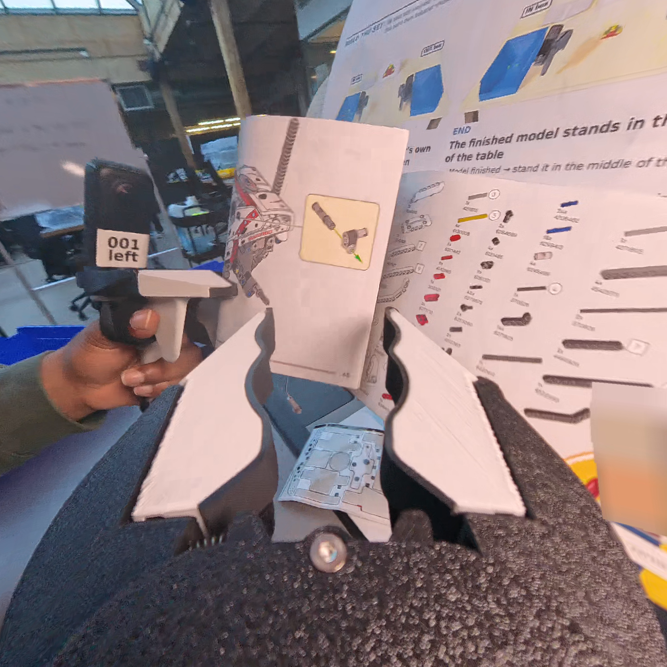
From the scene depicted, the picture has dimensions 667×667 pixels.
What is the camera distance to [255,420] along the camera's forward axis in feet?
0.260

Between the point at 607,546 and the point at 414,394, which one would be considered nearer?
the point at 607,546

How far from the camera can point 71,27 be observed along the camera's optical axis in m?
5.046

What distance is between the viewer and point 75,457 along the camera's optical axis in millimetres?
437

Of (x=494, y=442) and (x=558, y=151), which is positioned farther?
(x=558, y=151)

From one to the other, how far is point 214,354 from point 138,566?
61 millimetres

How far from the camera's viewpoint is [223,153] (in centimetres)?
506.2

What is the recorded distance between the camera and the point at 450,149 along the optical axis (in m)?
0.186

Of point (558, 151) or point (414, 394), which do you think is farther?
point (558, 151)

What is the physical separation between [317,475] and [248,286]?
0.797 feet

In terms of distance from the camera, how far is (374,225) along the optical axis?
15.7 centimetres

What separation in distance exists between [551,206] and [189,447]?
0.166 m

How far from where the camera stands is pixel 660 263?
0.384 feet

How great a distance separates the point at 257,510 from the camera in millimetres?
73

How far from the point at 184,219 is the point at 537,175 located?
2.623 m

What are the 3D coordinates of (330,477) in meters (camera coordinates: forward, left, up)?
(0.335, 0.005, -0.151)

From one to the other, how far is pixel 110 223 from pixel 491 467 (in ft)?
1.006

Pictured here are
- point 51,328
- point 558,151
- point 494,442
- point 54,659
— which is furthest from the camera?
point 51,328

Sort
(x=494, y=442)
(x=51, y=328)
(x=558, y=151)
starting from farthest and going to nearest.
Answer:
(x=51, y=328) > (x=558, y=151) > (x=494, y=442)

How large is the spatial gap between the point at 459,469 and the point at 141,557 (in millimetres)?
62

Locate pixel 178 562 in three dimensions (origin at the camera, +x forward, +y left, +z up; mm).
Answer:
(49, 24, -36)

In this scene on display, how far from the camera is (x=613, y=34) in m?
0.131

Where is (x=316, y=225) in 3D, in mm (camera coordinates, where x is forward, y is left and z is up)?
(160, 9, 53)
